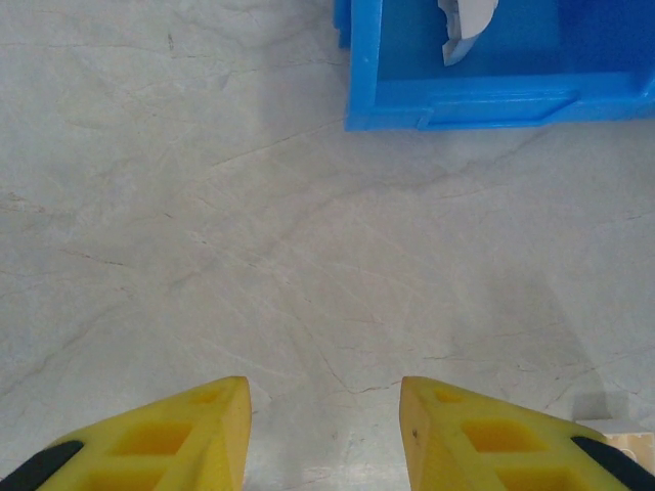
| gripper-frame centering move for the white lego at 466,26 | 0.078 m right, 0.085 m up |
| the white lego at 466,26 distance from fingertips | 0.212 m |
